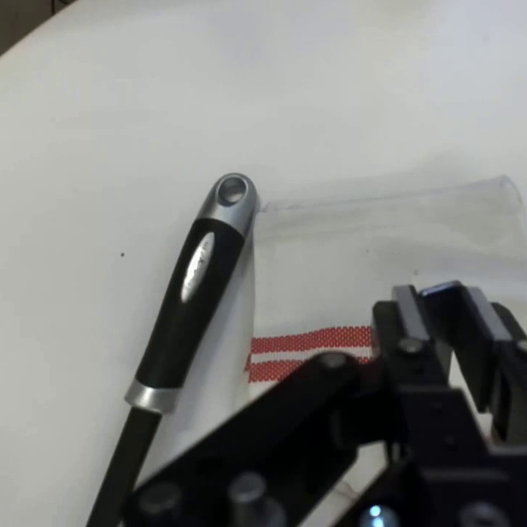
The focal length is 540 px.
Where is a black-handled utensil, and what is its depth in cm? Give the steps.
Pixel: (221, 228)
Edges: (147, 343), (192, 362)
Span in pixels = √((192 − 147)² + (362 − 343)²) = 49 px
True span ≈ 2.3 cm
Depth = focal length × true span / span in pixels = 540 × 2.3 / 49 = 25.3 cm
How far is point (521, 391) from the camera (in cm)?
11.5
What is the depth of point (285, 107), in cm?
31.3
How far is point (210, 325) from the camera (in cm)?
28.8
